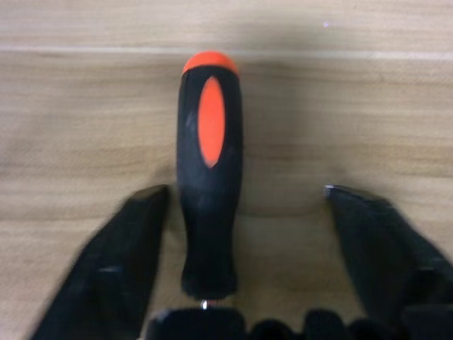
How wide does the small screwdriver at (209, 177) measure (millimetres)? Reply in plain English. Answer: Roughly 22 mm.
